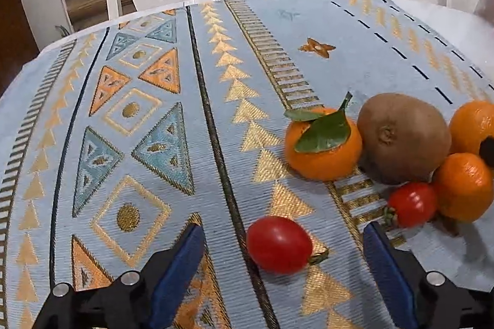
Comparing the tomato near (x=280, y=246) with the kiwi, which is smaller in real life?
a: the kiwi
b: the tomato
b
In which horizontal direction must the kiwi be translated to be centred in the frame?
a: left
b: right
a
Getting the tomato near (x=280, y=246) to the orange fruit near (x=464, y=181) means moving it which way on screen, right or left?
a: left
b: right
b
